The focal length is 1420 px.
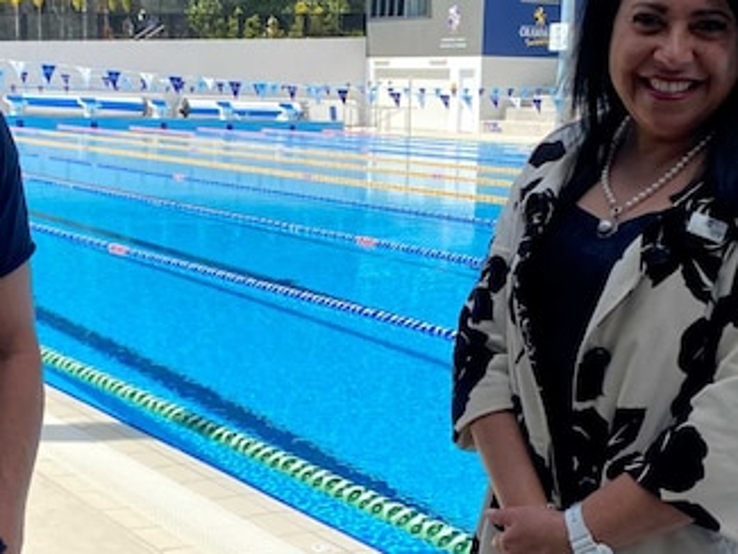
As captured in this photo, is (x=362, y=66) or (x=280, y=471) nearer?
(x=280, y=471)

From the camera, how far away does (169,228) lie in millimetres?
13341

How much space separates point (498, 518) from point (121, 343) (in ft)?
23.5

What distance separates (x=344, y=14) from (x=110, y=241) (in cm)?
3392

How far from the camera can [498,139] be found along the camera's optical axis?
91.3 feet

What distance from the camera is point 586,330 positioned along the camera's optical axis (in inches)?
60.1

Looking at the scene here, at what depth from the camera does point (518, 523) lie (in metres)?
1.51

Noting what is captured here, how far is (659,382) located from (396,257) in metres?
9.88

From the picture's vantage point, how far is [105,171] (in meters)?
19.0

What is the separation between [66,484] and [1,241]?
298 centimetres

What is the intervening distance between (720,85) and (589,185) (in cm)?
19

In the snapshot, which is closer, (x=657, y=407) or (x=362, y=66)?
(x=657, y=407)

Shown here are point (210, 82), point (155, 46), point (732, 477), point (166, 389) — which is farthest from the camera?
point (155, 46)

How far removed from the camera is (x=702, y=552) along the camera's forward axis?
57.6 inches

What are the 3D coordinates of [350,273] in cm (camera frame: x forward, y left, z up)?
(1075, 14, 2)

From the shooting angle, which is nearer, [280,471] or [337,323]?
[280,471]

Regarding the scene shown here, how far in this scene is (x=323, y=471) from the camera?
18.5 feet

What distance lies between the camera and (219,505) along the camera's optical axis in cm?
432

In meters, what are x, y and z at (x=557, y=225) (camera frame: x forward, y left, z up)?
(1.62, -0.21, 0.06)

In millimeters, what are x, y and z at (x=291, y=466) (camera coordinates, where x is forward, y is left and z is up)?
(5507, 302, -743)

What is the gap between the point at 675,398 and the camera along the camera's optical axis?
148 cm

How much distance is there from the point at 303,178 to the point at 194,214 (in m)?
3.72

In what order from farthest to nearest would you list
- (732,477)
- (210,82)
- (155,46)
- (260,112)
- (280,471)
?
(155,46), (260,112), (210,82), (280,471), (732,477)
